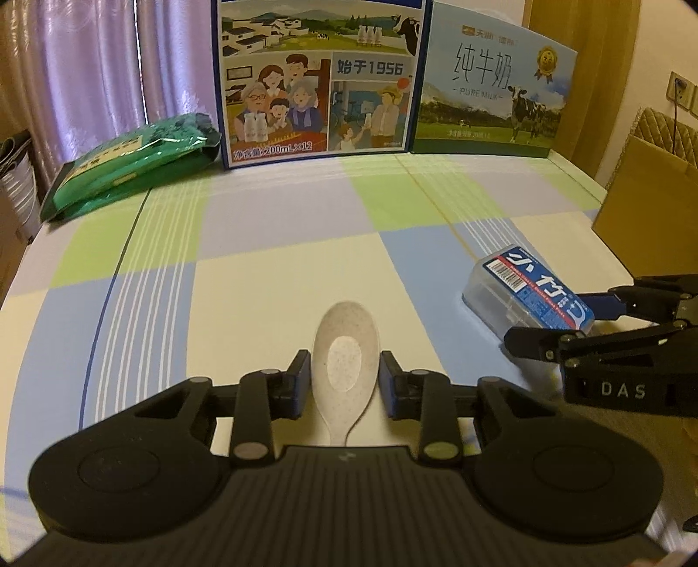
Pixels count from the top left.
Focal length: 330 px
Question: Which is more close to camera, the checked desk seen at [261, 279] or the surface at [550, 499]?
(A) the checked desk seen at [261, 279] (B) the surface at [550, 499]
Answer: (B)

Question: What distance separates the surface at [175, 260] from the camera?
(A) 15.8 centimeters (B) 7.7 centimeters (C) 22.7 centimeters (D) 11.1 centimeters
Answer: (C)

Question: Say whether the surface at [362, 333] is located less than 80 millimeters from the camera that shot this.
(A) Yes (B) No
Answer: (B)

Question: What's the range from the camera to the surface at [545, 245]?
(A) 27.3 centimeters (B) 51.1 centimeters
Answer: (A)

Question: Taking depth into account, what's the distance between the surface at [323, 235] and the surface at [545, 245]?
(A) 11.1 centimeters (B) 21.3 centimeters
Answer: (B)

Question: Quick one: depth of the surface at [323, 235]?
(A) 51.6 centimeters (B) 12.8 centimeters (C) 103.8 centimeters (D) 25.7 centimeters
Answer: (D)

